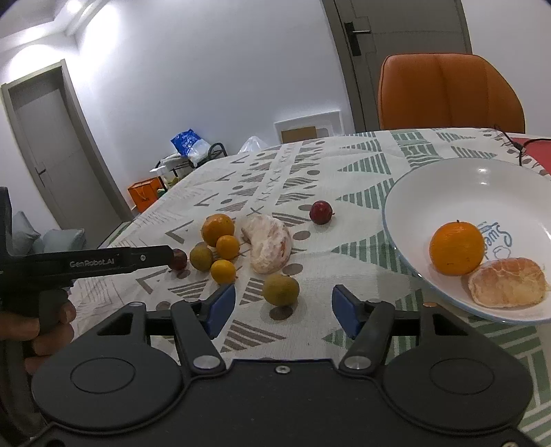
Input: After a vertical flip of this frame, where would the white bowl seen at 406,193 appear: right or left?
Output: right
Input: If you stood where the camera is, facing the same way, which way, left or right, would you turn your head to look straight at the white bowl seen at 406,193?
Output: right
